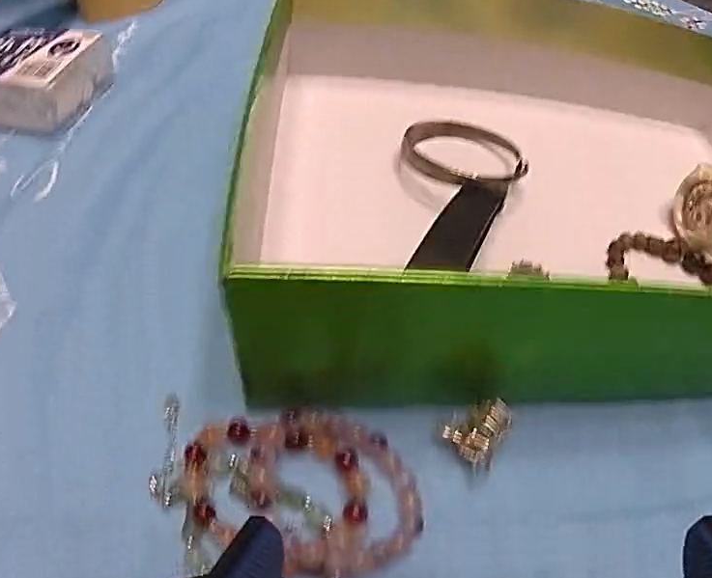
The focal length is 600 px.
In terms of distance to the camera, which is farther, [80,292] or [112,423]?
[80,292]

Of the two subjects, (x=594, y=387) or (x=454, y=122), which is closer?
(x=594, y=387)

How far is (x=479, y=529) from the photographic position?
17.9cm

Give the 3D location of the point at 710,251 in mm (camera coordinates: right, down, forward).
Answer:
(169, -23, 251)

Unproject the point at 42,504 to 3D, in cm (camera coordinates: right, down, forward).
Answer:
(-11.0, 6.7, 17.3)

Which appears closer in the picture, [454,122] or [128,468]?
[128,468]

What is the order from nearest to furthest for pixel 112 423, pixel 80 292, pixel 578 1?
pixel 112 423 → pixel 80 292 → pixel 578 1

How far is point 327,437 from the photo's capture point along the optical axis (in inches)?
7.47

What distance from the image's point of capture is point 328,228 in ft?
0.826

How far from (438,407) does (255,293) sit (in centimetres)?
8.8

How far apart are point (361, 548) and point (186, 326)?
10.5 centimetres

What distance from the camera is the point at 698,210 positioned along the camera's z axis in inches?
10.17

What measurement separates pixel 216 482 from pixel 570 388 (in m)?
0.124

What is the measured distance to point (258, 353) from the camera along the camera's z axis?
16.9cm

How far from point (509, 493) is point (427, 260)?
8.5 centimetres

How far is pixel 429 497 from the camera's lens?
185mm

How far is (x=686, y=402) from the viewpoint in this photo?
21.3 cm

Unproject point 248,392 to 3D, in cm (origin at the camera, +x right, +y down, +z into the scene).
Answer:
(-3.5, 3.2, 18.8)

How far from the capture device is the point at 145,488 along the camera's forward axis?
0.590ft

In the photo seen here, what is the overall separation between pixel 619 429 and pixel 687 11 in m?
0.516

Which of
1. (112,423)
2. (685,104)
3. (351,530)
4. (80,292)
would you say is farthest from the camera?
(685,104)

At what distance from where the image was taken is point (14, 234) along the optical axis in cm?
24.1

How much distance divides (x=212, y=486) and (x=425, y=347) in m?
0.081
